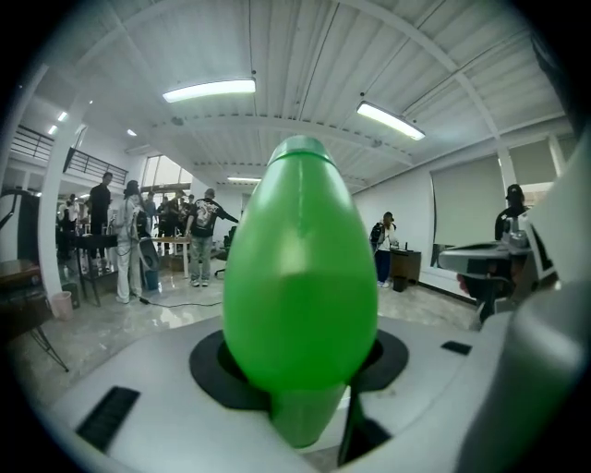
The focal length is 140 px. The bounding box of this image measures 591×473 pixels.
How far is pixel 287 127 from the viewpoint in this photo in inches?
76.62

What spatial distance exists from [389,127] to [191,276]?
170.26 inches

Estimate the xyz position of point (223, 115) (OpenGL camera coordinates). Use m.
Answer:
(-1.223, 2.038, -1.722)

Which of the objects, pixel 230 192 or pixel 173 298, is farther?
pixel 230 192

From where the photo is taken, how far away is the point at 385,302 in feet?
6.466

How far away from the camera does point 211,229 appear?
2.178 m

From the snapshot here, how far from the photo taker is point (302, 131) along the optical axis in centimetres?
201.5

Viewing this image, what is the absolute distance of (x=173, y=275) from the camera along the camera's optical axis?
7.542 feet

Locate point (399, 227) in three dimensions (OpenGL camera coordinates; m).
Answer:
(2.706, 0.255, -3.239)

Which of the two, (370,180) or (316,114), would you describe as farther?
(370,180)

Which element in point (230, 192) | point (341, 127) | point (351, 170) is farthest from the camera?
point (230, 192)

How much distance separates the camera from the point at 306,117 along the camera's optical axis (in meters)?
1.893

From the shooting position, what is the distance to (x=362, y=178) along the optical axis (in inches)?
166.59

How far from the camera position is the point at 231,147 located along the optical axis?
2728mm

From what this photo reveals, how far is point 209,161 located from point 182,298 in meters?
3.570

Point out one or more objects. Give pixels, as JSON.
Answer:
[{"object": "glossy green plastic cleaner bottle", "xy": [300, 276]}]

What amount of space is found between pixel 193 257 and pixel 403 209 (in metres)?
4.782

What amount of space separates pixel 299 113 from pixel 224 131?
1.496 m
